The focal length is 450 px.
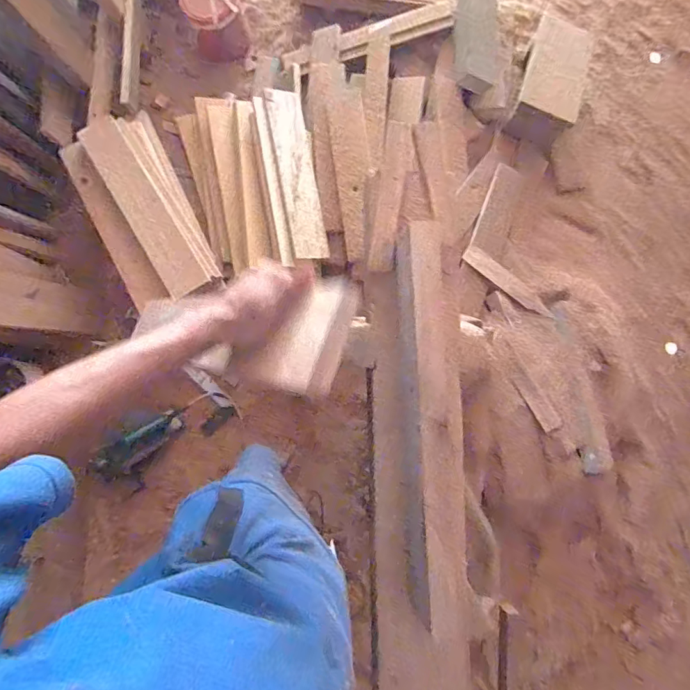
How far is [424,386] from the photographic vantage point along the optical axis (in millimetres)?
602

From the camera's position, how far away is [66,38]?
1393 millimetres

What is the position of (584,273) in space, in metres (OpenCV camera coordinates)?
(0.810, -0.241, 1.519)

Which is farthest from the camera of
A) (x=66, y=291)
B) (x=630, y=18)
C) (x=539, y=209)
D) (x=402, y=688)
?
(x=630, y=18)

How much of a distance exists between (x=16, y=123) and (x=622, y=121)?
2036 millimetres

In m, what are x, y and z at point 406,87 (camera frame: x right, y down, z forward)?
(0.204, -0.853, 1.488)

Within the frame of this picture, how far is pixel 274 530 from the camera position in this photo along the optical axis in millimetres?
517

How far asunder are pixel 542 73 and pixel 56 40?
1544 millimetres

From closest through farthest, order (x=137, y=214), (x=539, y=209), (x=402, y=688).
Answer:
(x=402, y=688), (x=137, y=214), (x=539, y=209)

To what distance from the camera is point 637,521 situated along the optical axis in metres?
1.486

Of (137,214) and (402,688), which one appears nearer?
(402,688)

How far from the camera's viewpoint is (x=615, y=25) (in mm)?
1798

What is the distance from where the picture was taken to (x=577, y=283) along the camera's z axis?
1.502 m

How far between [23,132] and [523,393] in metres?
1.662

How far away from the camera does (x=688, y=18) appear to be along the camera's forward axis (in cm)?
172.4

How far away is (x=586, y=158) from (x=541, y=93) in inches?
16.64

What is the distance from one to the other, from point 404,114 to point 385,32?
275 millimetres

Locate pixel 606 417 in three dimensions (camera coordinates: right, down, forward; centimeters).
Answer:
(83.6, 23.2, 143.8)

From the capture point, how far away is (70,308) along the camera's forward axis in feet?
4.374

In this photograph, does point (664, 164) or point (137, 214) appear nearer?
point (137, 214)

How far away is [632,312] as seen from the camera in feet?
5.242

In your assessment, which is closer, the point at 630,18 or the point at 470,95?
the point at 470,95

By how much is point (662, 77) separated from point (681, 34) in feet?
0.499
